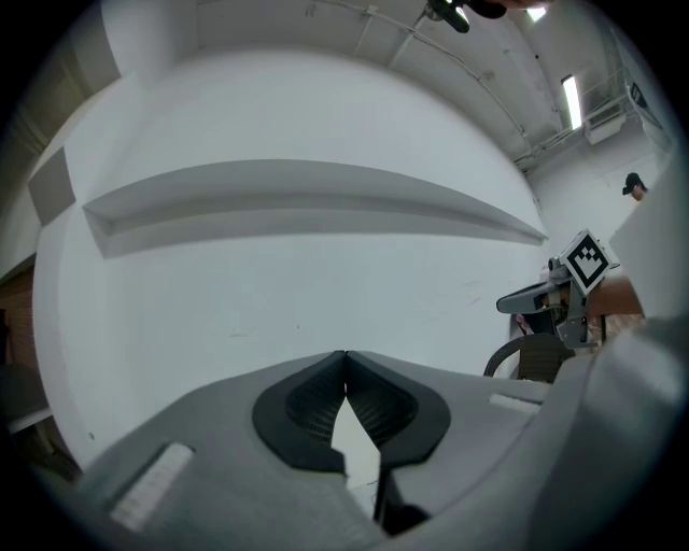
How far is point (x=437, y=338) from me, looking through this camera (mm)? Answer: Roughly 627 mm from the viewpoint.
Give the depth of point (x=253, y=189) relative to the camera. (in mm) Answer: Roughly 467 mm from the viewpoint.
Straight-line distance, point (x=321, y=305) to point (x=284, y=339) (mm)? Answer: I get 153 mm.
